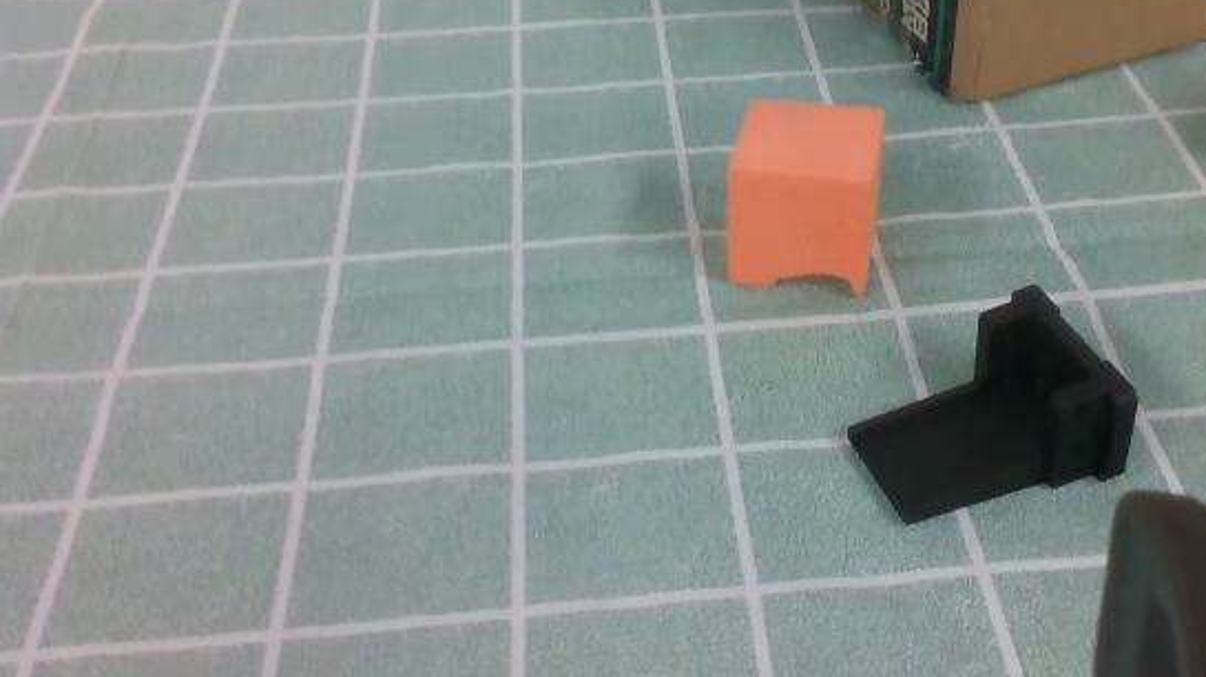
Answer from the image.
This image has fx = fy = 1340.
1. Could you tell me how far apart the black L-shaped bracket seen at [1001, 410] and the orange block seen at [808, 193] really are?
7.0 centimeters
